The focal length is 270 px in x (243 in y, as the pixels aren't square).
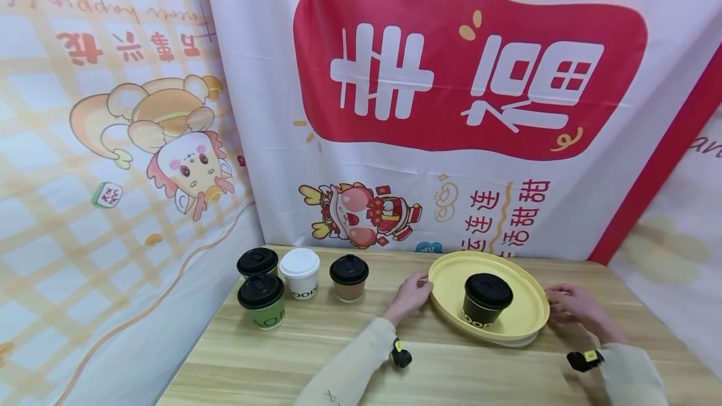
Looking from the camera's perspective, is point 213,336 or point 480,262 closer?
point 213,336

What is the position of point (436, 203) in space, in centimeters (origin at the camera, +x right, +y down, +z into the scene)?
(19.2, 0.3, 74.0)

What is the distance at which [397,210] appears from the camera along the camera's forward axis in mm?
750

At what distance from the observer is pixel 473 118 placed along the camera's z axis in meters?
0.605

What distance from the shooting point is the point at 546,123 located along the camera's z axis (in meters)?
0.579

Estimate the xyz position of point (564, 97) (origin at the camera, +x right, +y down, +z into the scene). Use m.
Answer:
(0.399, -0.235, 0.547)

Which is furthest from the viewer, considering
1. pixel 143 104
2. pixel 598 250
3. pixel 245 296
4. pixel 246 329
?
pixel 598 250

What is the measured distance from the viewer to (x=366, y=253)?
81.9cm

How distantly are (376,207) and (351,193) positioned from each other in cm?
8.5

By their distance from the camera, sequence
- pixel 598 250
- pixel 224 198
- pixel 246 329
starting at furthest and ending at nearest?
pixel 598 250 > pixel 224 198 > pixel 246 329

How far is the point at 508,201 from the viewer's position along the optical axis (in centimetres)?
69.3

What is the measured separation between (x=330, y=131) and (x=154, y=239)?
1.378ft

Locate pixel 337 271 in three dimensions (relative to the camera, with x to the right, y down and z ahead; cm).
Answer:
(-6.4, 17.2, 61.0)

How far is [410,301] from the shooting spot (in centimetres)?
55.1

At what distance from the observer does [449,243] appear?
826mm

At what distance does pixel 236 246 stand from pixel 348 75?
557 mm

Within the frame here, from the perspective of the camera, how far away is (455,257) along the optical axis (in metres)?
0.701

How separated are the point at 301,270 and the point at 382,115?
42.3cm

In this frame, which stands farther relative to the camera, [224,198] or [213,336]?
[224,198]

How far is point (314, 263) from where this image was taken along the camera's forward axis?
2.040ft

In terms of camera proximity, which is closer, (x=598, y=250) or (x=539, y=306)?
(x=539, y=306)

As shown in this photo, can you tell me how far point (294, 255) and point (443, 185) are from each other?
0.418m

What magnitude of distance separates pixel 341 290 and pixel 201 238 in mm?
345
